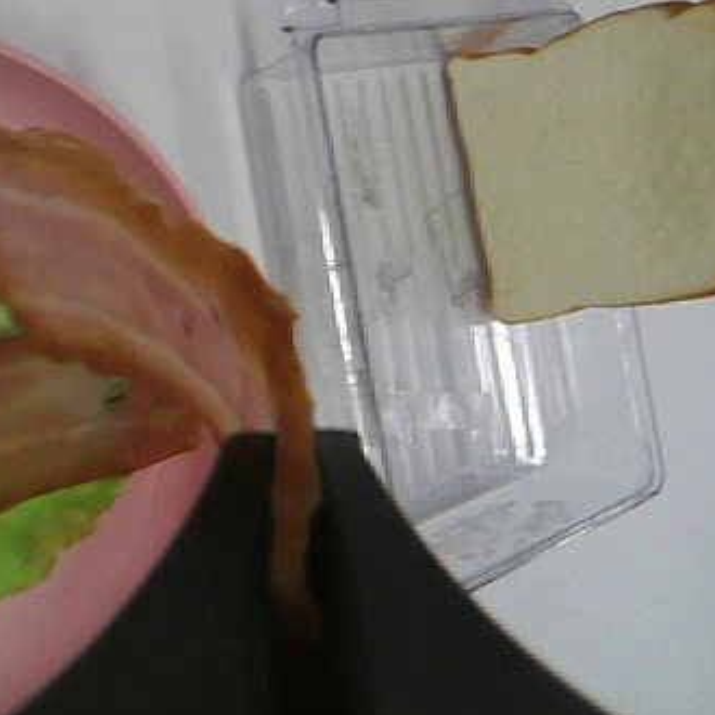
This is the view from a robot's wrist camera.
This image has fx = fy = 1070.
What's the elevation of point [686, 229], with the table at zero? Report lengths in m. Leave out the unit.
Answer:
0.091
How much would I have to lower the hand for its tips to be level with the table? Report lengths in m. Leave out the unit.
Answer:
0.208
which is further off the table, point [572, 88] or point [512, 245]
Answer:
point [572, 88]
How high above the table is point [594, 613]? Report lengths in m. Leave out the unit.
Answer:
0.000
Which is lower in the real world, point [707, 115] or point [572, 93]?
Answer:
point [572, 93]
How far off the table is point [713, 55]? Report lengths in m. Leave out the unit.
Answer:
0.108
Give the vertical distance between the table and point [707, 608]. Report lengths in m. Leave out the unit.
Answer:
0.000
